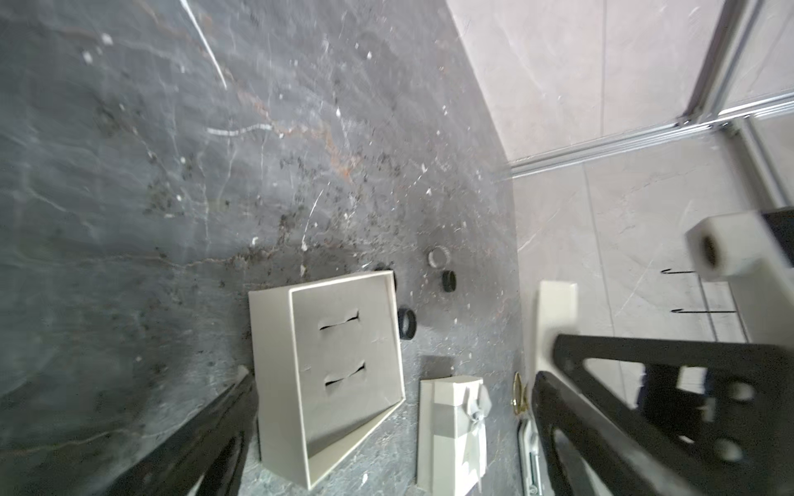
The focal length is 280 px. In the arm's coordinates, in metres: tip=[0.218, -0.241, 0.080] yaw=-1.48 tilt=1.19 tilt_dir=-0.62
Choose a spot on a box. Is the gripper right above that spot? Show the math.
Box: at (324, 326)
Spot straight below the gripper: (303, 382)
Gap right in the image ≈ 0.009 m
Gap up in the image ≈ 0.022 m
Image right, in the arm's axes = (cos(yaw), sin(yaw)) = (cos(-1.48), sin(-1.48)) = (0.091, -0.996)
Image up, in the arm's axes = (-sin(yaw), cos(yaw)) = (0.996, 0.091)
Move = gap right * image right + gap up * image up = 0.009 * (0.091, -0.996) + 0.022 * (0.996, 0.091) = (0.023, -0.007) m
Target = tip + move = (0.218, -0.241) + (0.023, -0.007) = (0.241, -0.248) m
Distance to move = sqrt(0.023^2 + (-0.007)^2) = 0.024 m
Lined up (within 0.02 m)? 0.024 >= 0.02, so no
